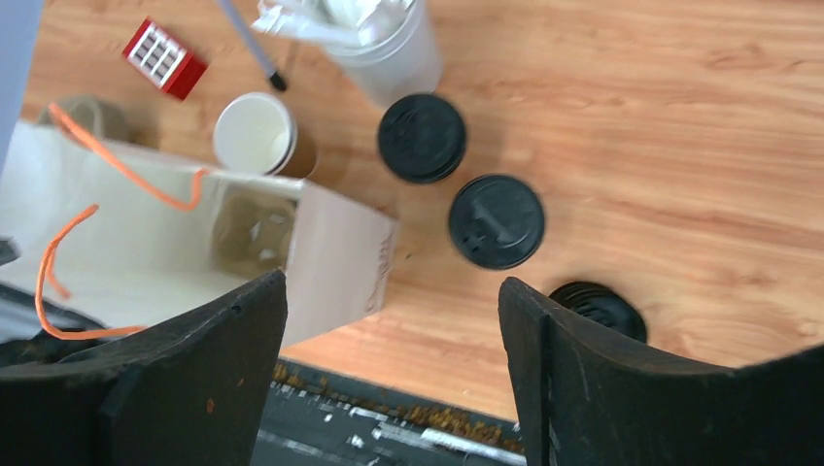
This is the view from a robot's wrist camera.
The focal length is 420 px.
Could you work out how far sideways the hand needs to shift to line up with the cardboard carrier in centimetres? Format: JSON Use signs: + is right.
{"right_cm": -18.2}

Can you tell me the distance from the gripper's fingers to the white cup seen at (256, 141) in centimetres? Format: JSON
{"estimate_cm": 34.6}

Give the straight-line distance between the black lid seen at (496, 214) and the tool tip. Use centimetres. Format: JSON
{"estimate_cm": 24.8}

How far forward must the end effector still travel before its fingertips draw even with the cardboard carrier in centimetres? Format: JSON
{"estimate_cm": 25.7}

